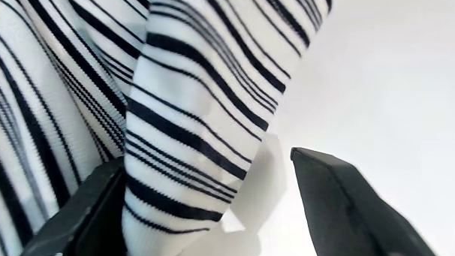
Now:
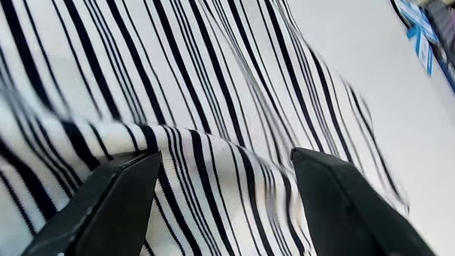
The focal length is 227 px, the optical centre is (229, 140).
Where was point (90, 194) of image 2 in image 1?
on the gripper
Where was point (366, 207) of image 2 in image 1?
on the gripper
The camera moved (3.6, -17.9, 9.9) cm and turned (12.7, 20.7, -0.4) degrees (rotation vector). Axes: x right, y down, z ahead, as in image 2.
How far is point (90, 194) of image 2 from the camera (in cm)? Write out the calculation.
Match in image 1: it moves with the camera, so can't triangulate
Depth: about 6.3 cm
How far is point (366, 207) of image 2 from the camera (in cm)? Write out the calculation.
Match in image 1: it moves with the camera, so can't triangulate
Depth: about 5.8 cm
